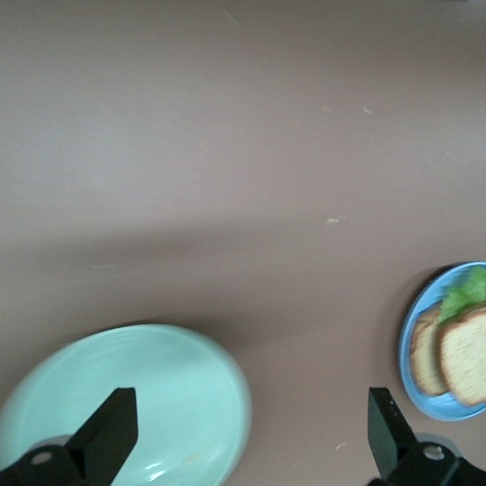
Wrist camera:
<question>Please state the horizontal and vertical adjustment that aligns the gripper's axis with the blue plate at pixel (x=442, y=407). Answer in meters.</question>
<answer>right by 0.211 m, down by 0.160 m</answer>
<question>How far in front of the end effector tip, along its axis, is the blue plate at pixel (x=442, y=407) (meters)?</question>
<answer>0.300 m</answer>
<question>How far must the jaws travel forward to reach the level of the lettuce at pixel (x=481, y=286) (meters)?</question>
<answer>0.292 m</answer>
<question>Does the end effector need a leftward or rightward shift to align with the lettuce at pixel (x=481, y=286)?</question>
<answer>right</answer>
